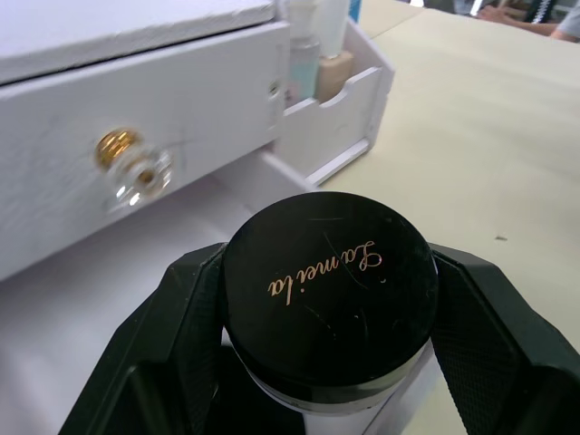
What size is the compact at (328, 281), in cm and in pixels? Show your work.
True size ≈ 5.1 cm
Edges: (328, 192), (328, 412)
Size in pixels = 412 − 192 = 220 px
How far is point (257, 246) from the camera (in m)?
0.085
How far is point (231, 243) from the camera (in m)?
0.087
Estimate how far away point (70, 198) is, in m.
0.098
